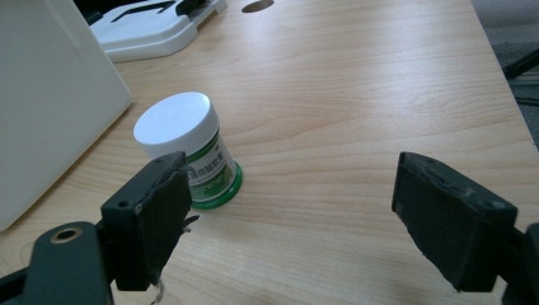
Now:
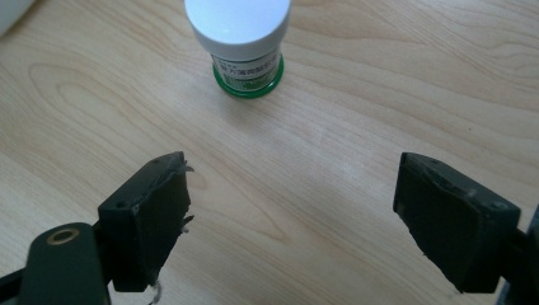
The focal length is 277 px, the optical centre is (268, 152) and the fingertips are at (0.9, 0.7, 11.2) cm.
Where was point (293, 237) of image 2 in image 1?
out of view
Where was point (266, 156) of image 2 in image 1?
[241, 254]
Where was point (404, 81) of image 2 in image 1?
[351, 146]
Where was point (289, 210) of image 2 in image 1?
out of view
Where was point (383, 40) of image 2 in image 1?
[320, 127]
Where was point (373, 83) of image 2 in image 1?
[324, 157]
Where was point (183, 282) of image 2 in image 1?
out of view
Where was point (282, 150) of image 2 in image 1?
[256, 241]
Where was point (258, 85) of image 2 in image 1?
[219, 189]
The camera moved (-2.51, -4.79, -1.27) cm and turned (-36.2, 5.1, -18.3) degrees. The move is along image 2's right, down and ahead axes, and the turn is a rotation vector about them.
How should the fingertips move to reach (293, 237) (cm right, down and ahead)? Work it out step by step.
Match in image 1: out of view, so can't triangulate
Depth ≈ 13.8 cm
Right of the camera = (x − centre x) × depth / focal length = (293 − 268) × 13.8 / 277 = 1.2 cm
Down from the camera = (y − centre y) × depth / focal length = (237 − 152) × 13.8 / 277 = 4.2 cm
Offset = (right, down, depth) − fingertips = (1.2, 4.2, 13.8) − (0.9, 0.7, 11.2) = (0.3, 3.5, 2.6) cm
Between the fingers? no
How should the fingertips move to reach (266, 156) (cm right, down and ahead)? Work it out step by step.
Match in image 1: (241, 254)
Lens distortion: small
Corrected for the turn = (241, 254) rotated by (36.2, -5.1, 18.3) degrees = (214, 58)
Parallax in y = 58 − 156 = -98 px
Pixels from centre = 58 − 152 = -94 px
Depth = (focal length × move down − pixels from centre × move ahead) / parallax = (277 × (-4.79) − (-94) × (-1.27)) / (-98) = (-1326.83 − 119.38) / (-98) = -1446.21 / (-98) = 14.8 cm
Right of the camera = (x − centre x) × depth / focal length = (266 − 268) × 14.8 / 277 = -0.1 cm
Down from the camera = (y − centre y) × depth / focal length = (156 − 152) × 14.8 / 277 = 0.2 cm
Offset = (right, down, depth) − fingertips = (-0.1, 0.2, 14.8) − (0.9, 0.7, 11.2) = (-1.0, -0.5, 3.6) cm
Between the fingers? no
